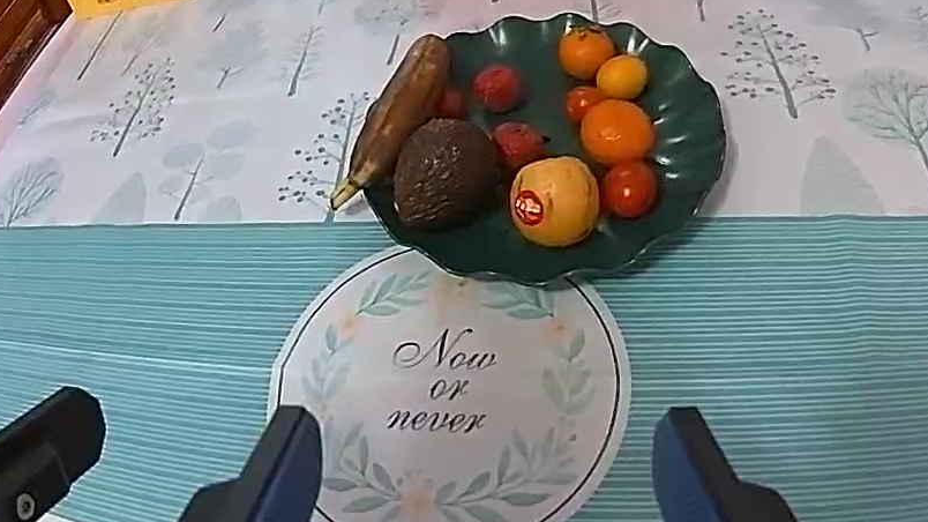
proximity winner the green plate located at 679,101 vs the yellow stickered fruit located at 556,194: yellow stickered fruit
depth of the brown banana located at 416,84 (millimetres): 449
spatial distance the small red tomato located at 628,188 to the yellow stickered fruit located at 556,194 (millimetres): 53
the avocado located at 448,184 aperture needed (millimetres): 62
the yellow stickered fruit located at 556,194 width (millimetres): 50
